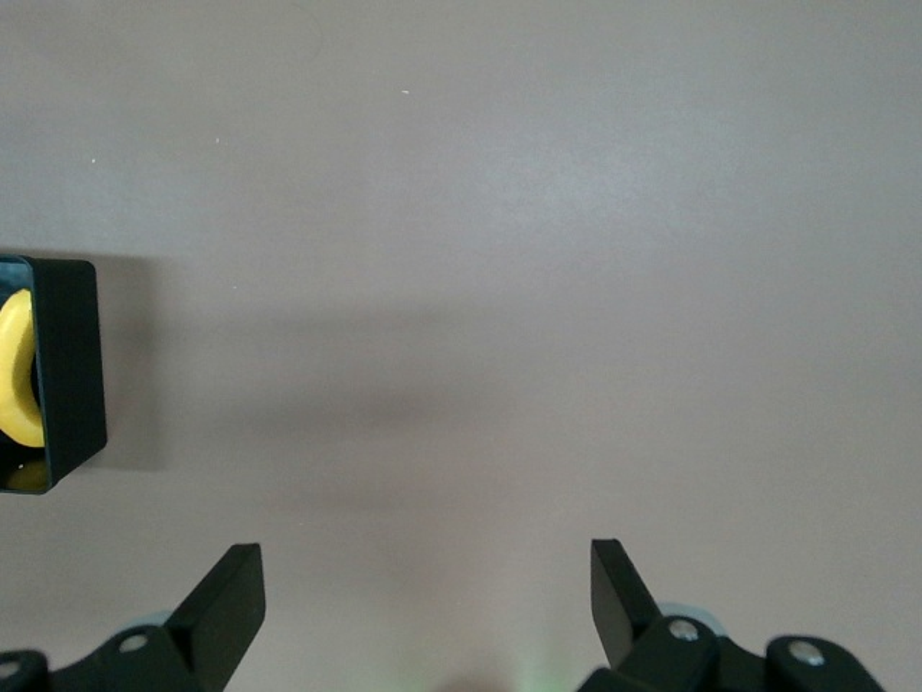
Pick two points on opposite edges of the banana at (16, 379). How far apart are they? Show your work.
True size ~ 15.4 cm
Endpoints: (9, 298), (23, 445)
Apparent size = sqrt((23 - 9)**2 + (445 - 298)**2) = 148 px
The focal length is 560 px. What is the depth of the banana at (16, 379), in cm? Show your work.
Distance = focal length * true size / apparent size = 560 * 15.4 / 148 = 58.3 cm
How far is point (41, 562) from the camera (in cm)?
69.5
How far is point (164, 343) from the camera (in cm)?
63.6
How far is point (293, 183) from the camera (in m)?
0.597
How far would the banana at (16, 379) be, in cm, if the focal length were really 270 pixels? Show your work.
Distance = focal length * true size / apparent size = 270 * 15.4 / 148 = 28.1 cm
